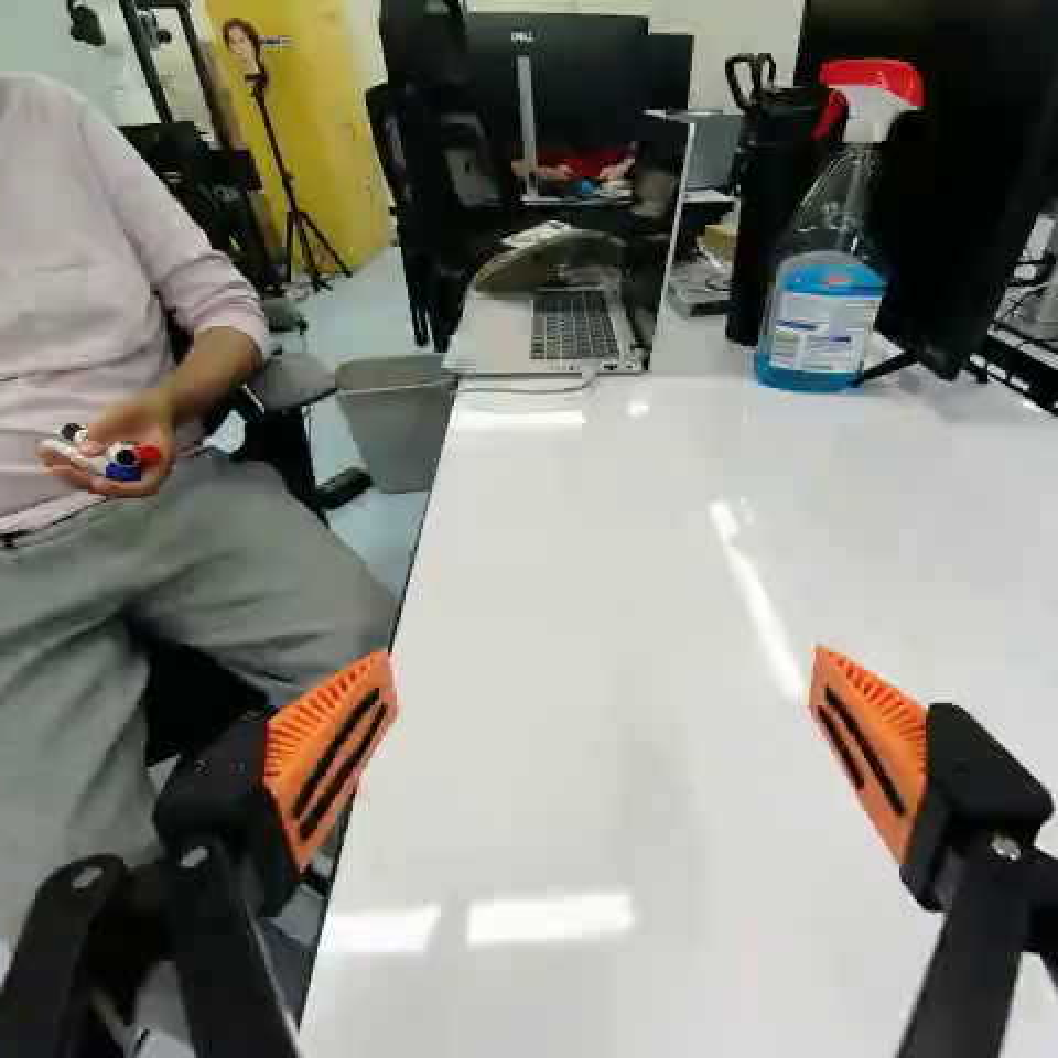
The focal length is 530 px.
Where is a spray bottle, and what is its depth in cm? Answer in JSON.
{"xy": [829, 274], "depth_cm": 48.4}
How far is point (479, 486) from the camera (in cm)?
40.6
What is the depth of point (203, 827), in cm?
10.4
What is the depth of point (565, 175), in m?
1.926
